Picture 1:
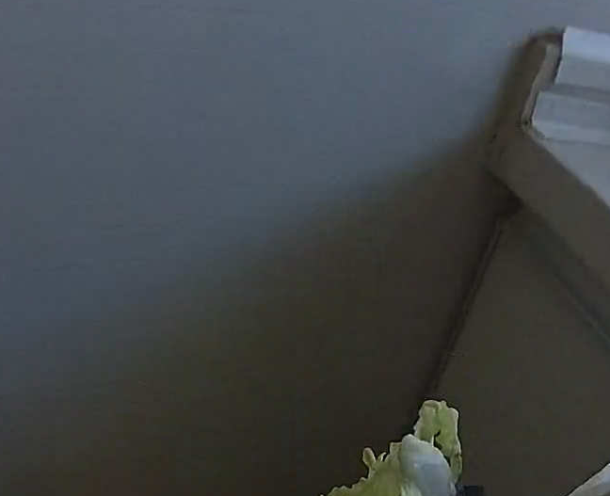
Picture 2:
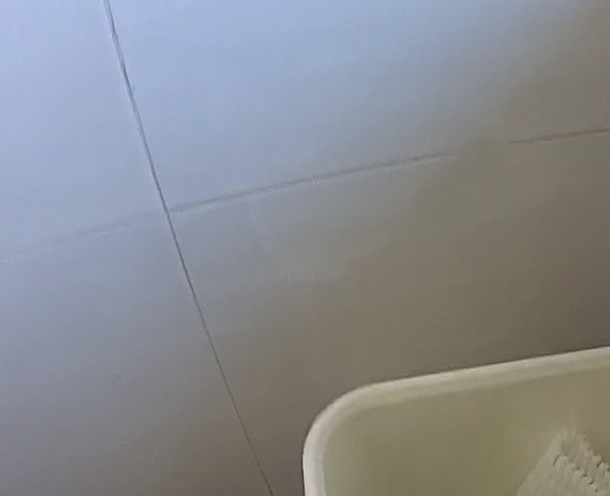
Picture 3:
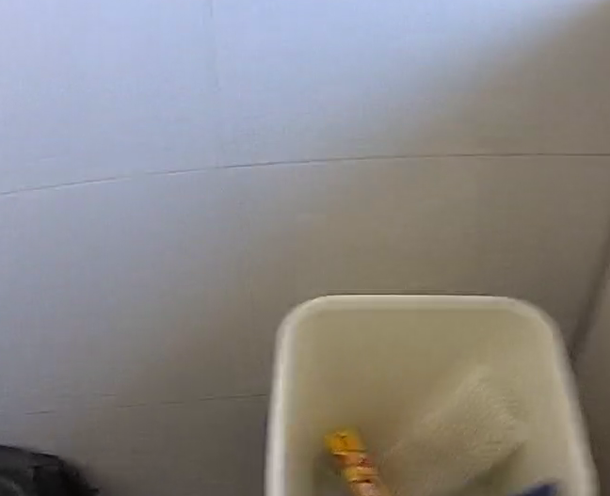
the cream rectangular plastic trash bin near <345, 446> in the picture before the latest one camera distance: 35 cm
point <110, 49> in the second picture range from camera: 27 cm
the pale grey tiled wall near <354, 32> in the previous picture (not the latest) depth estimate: 28 cm
